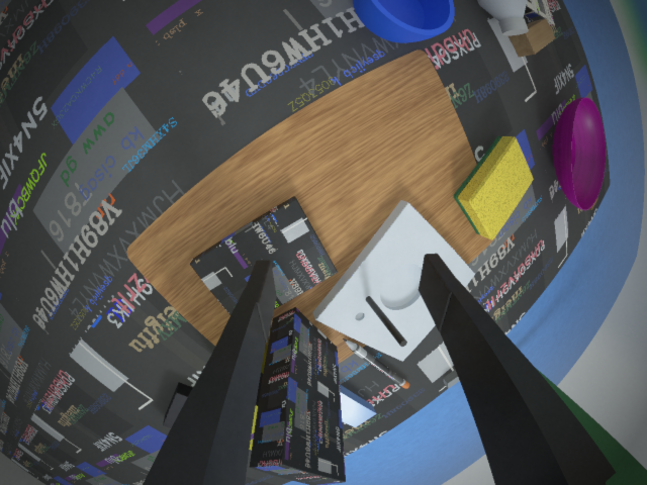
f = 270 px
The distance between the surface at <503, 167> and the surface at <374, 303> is 18 cm.
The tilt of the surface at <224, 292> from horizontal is 0 degrees.
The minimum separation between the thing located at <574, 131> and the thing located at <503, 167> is 6 cm.
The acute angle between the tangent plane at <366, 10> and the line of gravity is 7 degrees.
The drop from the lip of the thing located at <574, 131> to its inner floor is 4 cm.
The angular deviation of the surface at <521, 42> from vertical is 0 degrees.
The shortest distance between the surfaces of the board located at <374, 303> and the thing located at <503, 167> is 3 cm.
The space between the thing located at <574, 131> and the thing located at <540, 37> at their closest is 8 cm.
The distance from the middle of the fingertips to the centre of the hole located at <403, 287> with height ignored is 11 cm.
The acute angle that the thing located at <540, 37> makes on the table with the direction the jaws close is 36 degrees.
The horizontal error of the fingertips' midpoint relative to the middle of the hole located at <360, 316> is 10 cm.
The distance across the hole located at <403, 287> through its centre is 5 cm.
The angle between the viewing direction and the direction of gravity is 23 degrees.
